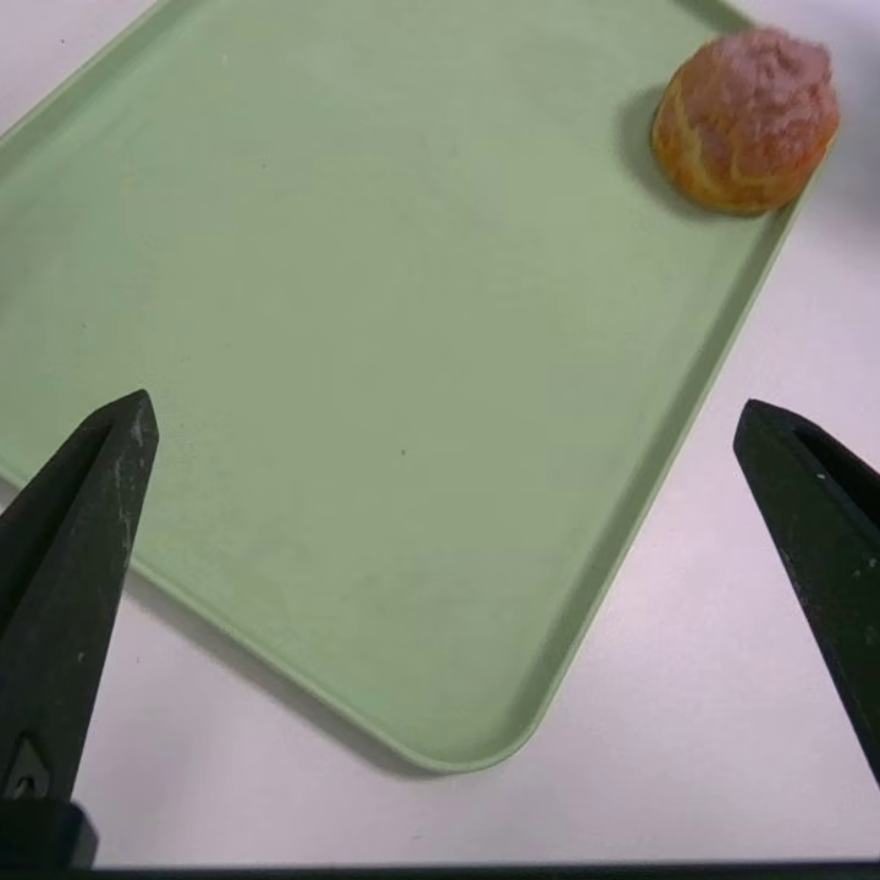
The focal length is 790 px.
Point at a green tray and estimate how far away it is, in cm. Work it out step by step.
Location: (328, 227)
Edge pixels: (97, 57), (671, 455)
Size in pixels = √((671 - 97)² + (455 - 57)²) = 698 px
Physical size ≈ 27.1 cm
Distance from the camera = focal length · physical size / size in pixels = 790 · 27.1 / 698 = 30.7 cm
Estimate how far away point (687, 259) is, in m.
0.345
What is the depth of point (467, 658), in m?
0.271
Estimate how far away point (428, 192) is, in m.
0.325
